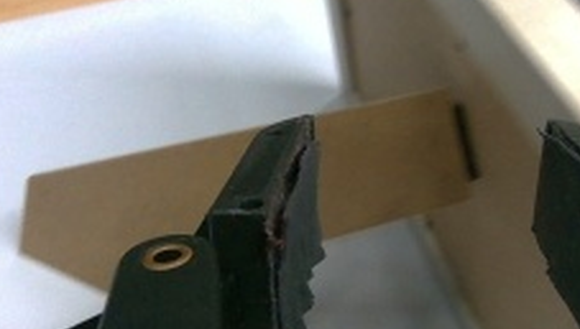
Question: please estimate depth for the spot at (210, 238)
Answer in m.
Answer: The depth is 0.078 m.

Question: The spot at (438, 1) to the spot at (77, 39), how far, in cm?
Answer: Close to 27.1 cm.

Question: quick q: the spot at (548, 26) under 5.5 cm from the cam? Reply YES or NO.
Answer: NO

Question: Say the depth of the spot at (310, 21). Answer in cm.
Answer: Its depth is about 42.9 cm.

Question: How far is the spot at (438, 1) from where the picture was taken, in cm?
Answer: 15.2 cm or so.

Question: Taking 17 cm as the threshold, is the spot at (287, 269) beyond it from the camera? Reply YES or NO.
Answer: NO

